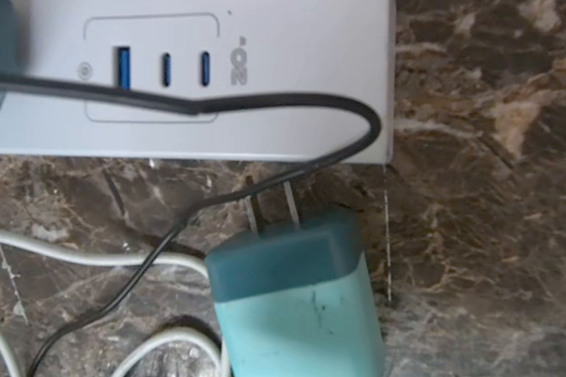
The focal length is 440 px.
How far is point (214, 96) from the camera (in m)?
0.11
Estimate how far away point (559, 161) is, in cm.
12.2
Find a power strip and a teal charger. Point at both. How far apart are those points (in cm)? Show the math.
Power strip: at (212, 37), depth ≈ 11.0 cm
Teal charger: at (290, 281), depth ≈ 11.5 cm
Gap across the image ≈ 6.2 cm
Depth gap = 11.5 − 11.0 = 0.5 cm
Total distance = √(gap across the image² + depth gap²) = √(6.2² + 0.5²) = 6.2 cm
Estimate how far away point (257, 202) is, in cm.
13.6
